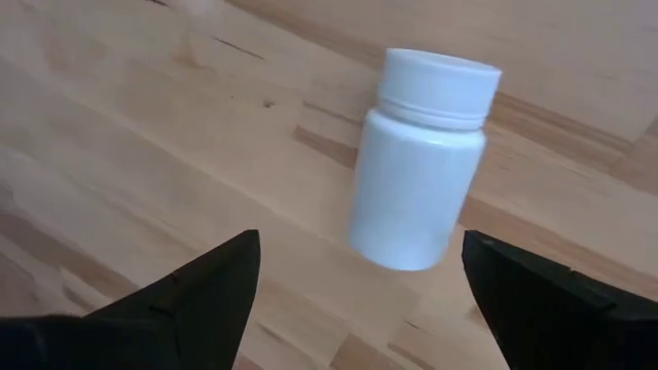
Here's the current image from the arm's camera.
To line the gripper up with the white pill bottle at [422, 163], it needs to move 1.6 cm to the right.
